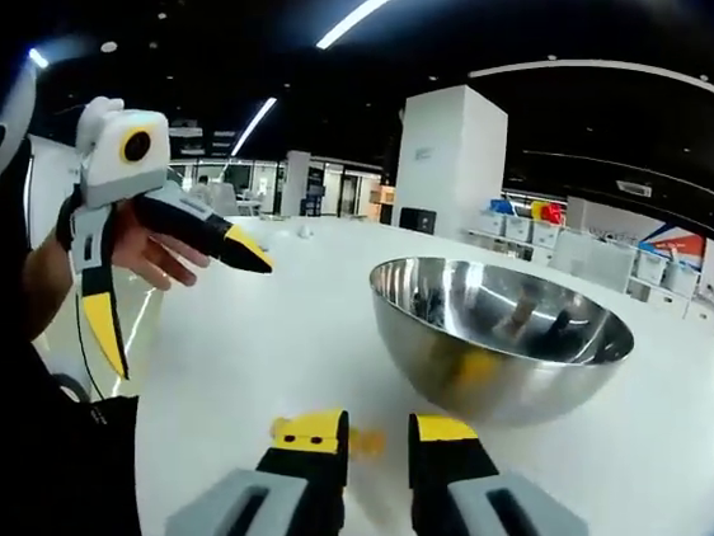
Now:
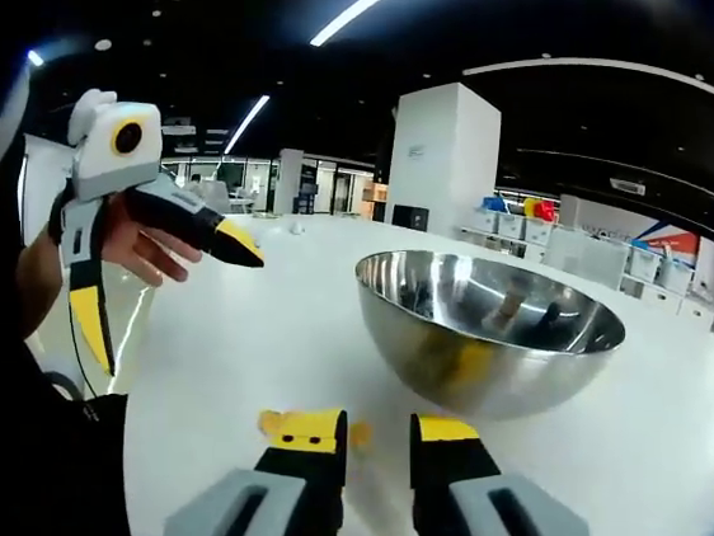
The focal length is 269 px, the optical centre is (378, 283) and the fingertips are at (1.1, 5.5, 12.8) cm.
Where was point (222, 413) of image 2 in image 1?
[233, 419]
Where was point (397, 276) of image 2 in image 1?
[410, 284]
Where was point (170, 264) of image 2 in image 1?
[179, 269]
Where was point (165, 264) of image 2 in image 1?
[174, 269]
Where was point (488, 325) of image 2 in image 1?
[499, 333]
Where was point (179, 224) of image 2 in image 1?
[188, 230]
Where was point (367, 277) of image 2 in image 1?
[381, 285]
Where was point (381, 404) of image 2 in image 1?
[392, 410]
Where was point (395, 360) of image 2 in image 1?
[408, 367]
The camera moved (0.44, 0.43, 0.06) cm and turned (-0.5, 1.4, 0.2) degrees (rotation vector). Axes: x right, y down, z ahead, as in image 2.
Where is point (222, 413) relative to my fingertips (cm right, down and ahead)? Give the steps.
Match in image 1: (233, 419)
Lens distortion: too large to triangulate
Depth ≈ 14.2 cm
Right of the camera ≈ -10.4 cm
Down from the camera ≈ 8.7 cm
From the fingertips = (right, down, depth) - fingertips = (-10.4, 8.7, 14.2) - (1.1, 5.5, 12.8) = (-11.5, 3.2, 1.4) cm
Between the fingers? no
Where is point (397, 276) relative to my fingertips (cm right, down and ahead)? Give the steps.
Match in image 1: (410, 284)
Lens distortion: small
With the camera's turn undone = (410, 284) rotated by (0.5, -1.4, -0.2) degrees = (403, 282)
Parallax in x = 403 - 397 = 6 px, too small to triangulate
Depth ≈ 23.1 cm
Right of the camera = (x - centre x) * depth / focal length = (397 - 378) * 23.1 / 269 = 1.6 cm
Down from the camera = (y - centre y) * depth / focal length = (276 - 283) * 23.1 / 269 = -0.6 cm
From the fingertips = (right, down, depth) - fingertips = (1.6, -0.6, 23.1) - (1.1, 5.5, 12.8) = (0.5, -6.1, 10.3) cm
Between the fingers? no
